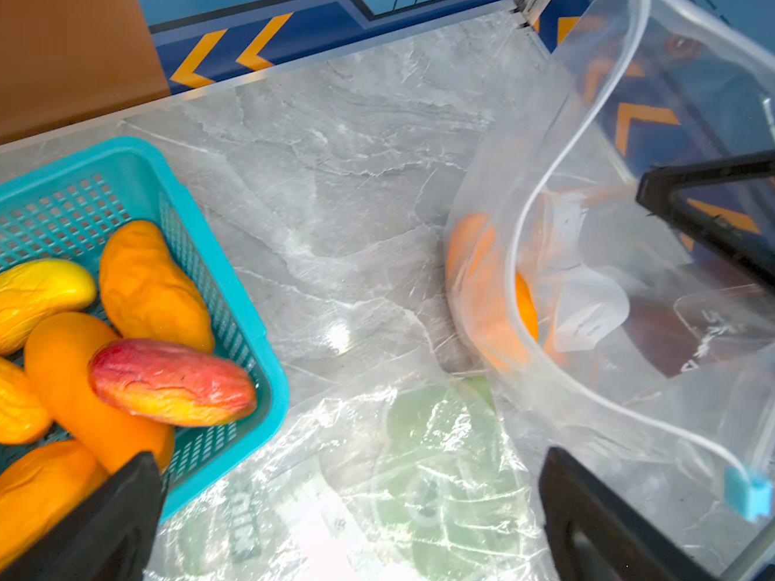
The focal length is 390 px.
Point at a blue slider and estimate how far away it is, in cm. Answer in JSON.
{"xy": [748, 495], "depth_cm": 14.0}
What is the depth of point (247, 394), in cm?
30.8
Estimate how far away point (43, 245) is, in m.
0.35
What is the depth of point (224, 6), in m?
0.43
